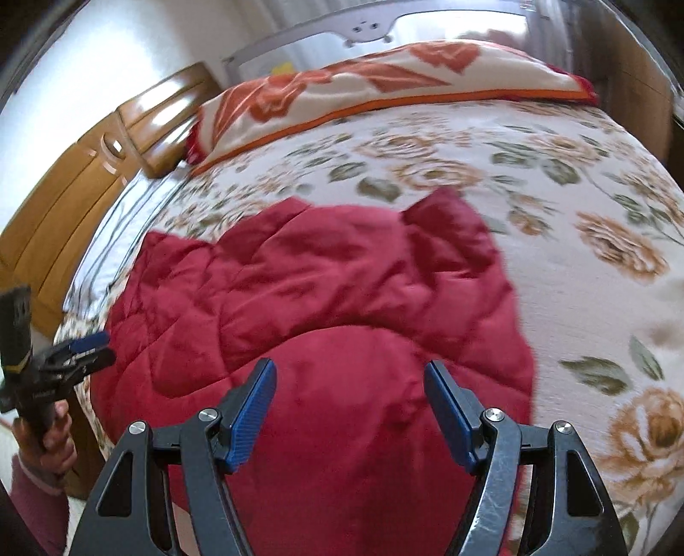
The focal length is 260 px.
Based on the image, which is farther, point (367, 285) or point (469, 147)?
point (469, 147)

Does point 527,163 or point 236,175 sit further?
point 236,175

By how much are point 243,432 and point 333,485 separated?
68 millimetres

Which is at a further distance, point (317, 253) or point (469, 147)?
point (469, 147)

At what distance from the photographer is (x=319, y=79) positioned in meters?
0.696

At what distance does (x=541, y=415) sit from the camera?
0.151 m

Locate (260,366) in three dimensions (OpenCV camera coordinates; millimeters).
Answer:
(-37, 32, 106)

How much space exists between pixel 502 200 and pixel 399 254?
0.228 m

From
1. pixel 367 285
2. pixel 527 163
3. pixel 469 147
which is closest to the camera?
pixel 367 285

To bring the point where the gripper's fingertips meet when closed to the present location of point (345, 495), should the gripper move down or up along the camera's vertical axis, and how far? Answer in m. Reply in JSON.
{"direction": "down", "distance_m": 0.066}

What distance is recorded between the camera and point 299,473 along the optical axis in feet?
0.370

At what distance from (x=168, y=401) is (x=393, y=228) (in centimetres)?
22.3

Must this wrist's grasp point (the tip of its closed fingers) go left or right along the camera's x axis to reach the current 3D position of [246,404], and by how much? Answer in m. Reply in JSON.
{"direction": "left", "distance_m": 0.036}

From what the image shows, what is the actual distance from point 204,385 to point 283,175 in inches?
19.38

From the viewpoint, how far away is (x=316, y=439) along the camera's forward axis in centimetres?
12.2

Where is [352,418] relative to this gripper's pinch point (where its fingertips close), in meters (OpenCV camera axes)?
(0.002, 0.029, -0.004)

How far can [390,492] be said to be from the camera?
101mm

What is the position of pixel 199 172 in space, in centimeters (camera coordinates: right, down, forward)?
(-55.2, -44.9, 80.4)

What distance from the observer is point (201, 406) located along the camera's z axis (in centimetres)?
14.1

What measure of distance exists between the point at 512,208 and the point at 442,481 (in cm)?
32.7

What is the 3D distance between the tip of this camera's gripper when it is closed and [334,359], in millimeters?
19

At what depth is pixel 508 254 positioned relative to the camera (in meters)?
0.252

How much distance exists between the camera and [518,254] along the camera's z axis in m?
0.247

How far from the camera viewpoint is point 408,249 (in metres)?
0.194

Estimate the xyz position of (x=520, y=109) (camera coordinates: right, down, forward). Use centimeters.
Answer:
(46.8, -49.3, 46.3)

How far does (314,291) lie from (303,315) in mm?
19

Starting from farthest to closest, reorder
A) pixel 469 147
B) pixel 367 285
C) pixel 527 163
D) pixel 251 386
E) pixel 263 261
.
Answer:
1. pixel 469 147
2. pixel 527 163
3. pixel 263 261
4. pixel 367 285
5. pixel 251 386
